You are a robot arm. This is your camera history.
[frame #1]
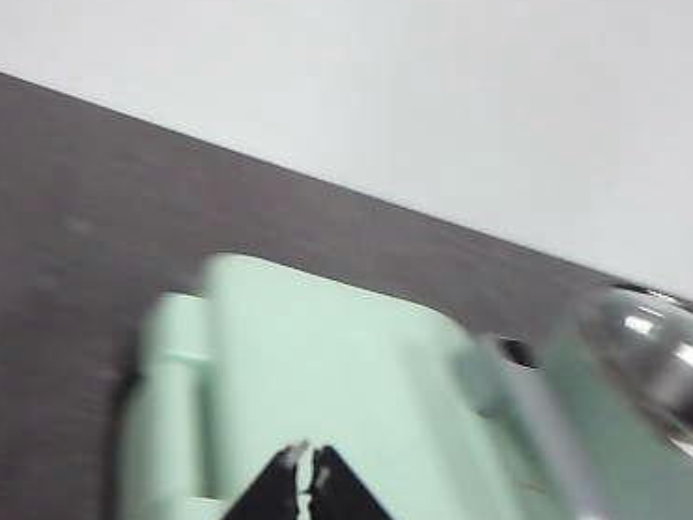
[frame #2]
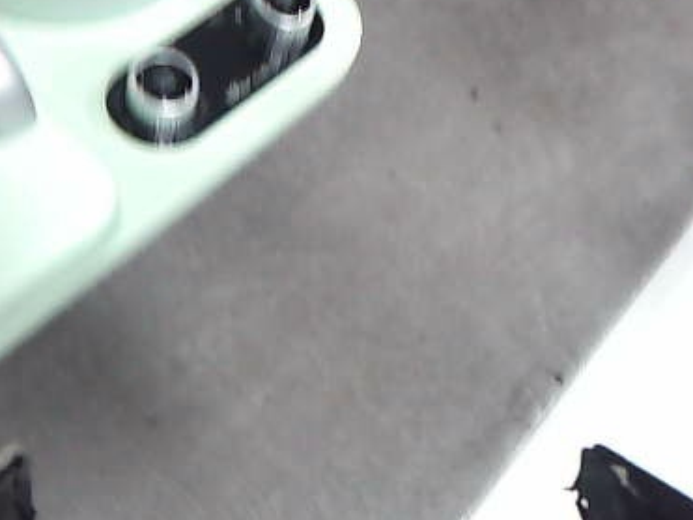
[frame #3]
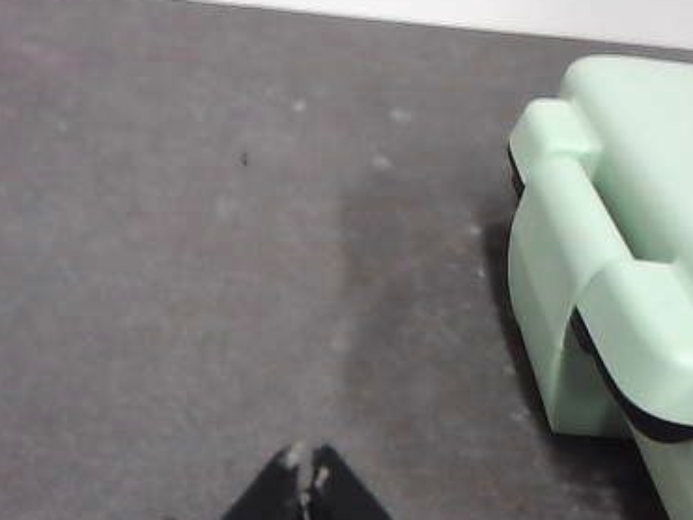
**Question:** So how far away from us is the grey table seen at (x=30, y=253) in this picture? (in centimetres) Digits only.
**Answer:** 35.6

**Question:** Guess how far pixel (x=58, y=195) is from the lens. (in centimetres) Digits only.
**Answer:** 39.9

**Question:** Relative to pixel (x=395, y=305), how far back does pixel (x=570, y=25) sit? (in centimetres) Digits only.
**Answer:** 35.0

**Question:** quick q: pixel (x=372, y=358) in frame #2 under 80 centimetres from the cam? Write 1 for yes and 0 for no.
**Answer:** 1

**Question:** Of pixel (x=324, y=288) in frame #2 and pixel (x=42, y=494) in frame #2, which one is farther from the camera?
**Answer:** pixel (x=324, y=288) in frame #2

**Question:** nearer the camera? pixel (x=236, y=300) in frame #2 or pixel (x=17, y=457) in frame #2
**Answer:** pixel (x=17, y=457) in frame #2

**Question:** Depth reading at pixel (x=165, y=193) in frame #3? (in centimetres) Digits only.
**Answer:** 41.2

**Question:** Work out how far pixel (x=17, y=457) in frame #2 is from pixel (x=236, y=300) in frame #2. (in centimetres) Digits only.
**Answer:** 12.9

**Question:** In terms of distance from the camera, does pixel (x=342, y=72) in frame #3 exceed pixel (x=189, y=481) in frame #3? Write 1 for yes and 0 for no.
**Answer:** 1

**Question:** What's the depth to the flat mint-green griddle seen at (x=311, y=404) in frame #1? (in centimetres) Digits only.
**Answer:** 37.4

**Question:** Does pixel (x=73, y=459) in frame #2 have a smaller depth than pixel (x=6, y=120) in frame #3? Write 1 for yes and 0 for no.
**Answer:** 1

